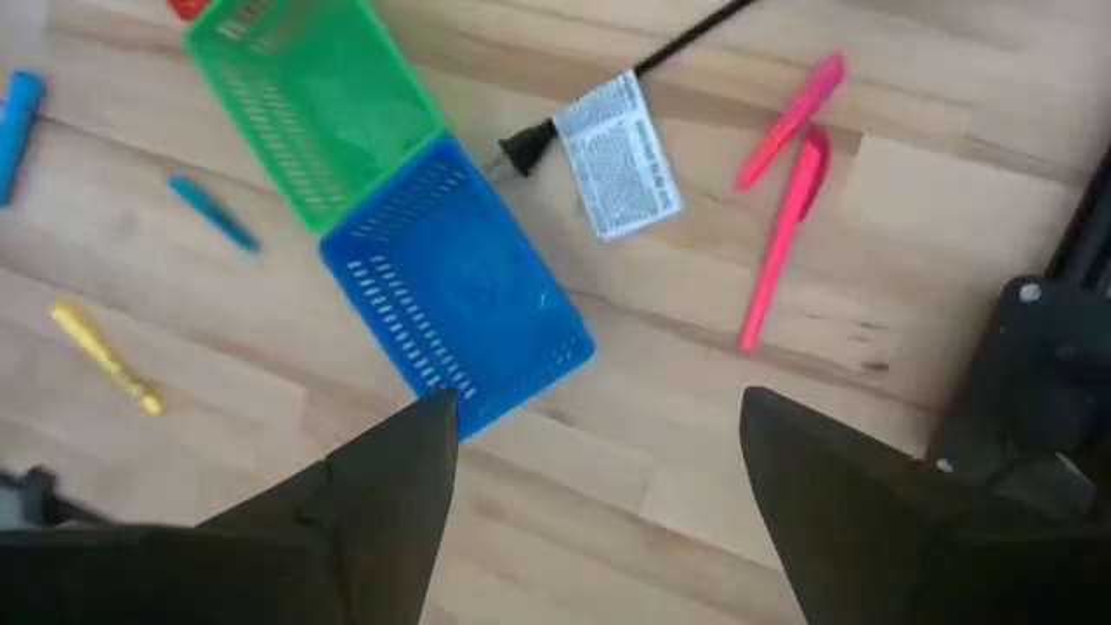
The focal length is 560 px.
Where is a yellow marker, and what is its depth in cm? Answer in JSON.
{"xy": [78, 330], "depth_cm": 47.4}
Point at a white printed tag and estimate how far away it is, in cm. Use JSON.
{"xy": [608, 131], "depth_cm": 34.9}
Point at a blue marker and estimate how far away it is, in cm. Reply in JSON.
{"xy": [191, 191], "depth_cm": 42.7}
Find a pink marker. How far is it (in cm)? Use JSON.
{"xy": [827, 75], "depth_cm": 31.9}
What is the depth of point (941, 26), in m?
0.305
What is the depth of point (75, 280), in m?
0.474
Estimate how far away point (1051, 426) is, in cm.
26.5
